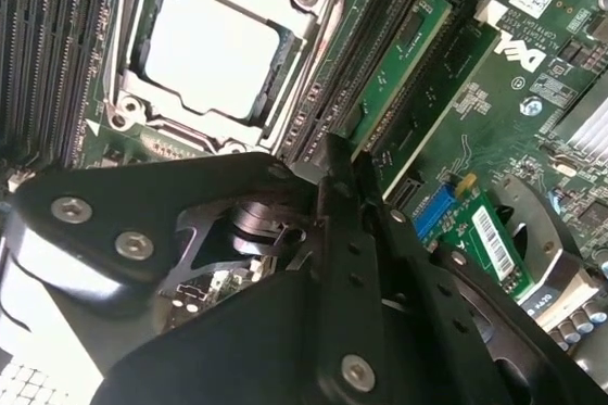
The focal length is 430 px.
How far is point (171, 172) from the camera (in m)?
0.095
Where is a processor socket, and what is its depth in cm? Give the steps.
Pixel: (228, 35)
Edges: (128, 17), (320, 61)
Size in pixels = √((320 − 128)² + (61 − 17)²) = 197 px
Real size ≈ 7.2 cm
Depth = focal length × real size / size in pixels = 430 × 7.2 / 197 = 15.7 cm
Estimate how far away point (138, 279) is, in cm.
6.8
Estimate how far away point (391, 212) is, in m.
0.131
